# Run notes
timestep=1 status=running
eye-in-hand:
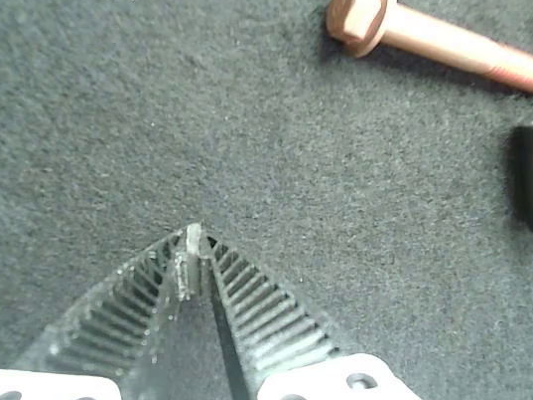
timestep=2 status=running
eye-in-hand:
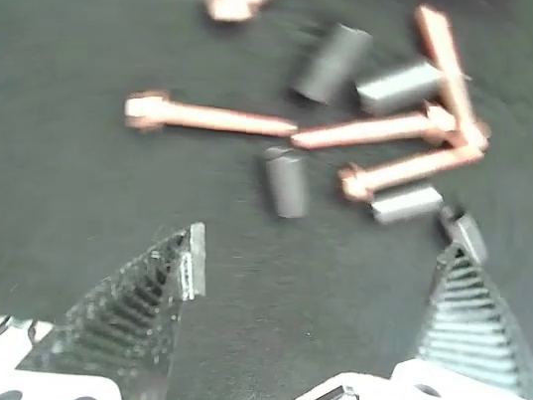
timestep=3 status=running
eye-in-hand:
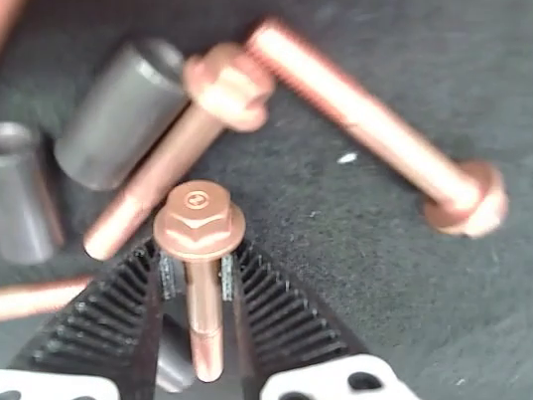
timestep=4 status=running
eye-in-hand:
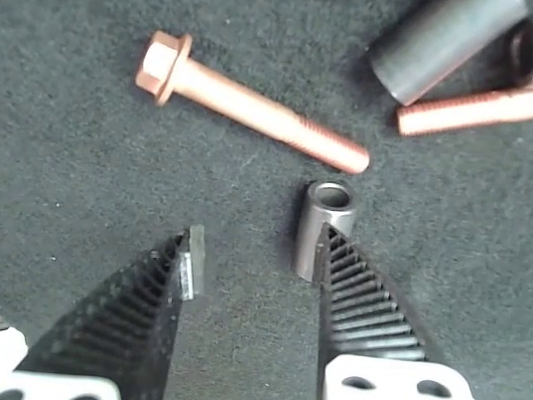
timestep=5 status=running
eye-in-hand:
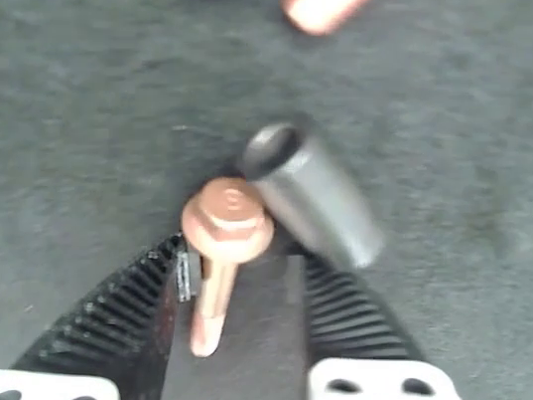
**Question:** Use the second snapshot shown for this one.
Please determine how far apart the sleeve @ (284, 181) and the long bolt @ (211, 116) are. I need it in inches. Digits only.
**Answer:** 1.9

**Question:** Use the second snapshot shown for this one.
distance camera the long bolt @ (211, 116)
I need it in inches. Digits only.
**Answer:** 7.8

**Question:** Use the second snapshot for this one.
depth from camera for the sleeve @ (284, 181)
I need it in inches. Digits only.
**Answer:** 8.8

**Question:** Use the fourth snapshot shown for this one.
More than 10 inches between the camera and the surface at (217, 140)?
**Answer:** No.

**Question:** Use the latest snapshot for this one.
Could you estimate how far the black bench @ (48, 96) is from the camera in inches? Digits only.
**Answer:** 4.2

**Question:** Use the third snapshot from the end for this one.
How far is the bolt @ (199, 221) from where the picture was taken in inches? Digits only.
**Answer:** 4.3

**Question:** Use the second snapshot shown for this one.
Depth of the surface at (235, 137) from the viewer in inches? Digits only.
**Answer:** 8.3

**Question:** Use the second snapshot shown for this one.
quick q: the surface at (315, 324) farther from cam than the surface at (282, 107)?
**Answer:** Yes.

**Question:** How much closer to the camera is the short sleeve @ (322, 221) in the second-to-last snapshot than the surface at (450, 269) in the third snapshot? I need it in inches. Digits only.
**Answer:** 1.1

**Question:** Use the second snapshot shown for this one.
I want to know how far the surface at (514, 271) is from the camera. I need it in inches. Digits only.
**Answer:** 10.5

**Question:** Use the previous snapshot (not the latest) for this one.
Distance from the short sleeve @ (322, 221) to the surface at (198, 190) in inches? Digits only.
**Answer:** 1.6

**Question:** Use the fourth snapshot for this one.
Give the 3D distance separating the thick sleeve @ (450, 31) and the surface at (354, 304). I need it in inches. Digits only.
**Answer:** 2.4

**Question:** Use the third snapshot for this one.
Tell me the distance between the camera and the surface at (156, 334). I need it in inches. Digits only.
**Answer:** 4.1

